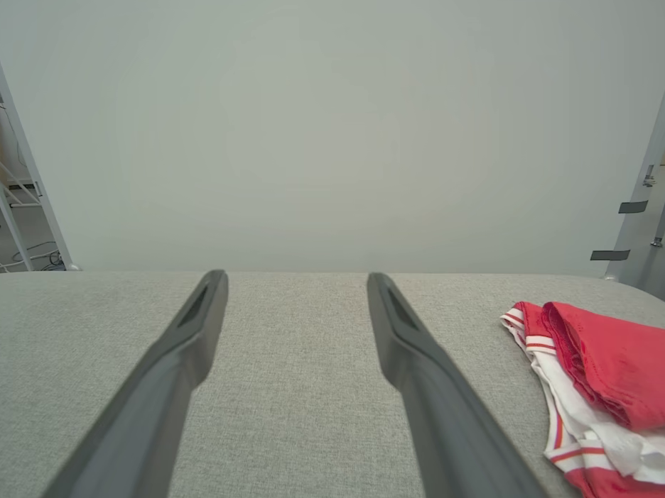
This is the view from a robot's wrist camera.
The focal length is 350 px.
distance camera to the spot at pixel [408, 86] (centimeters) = 58.0
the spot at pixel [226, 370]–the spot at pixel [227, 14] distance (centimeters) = 55.3
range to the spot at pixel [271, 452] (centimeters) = 23.7
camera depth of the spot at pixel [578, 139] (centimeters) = 60.3
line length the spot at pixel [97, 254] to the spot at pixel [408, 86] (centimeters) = 76.9
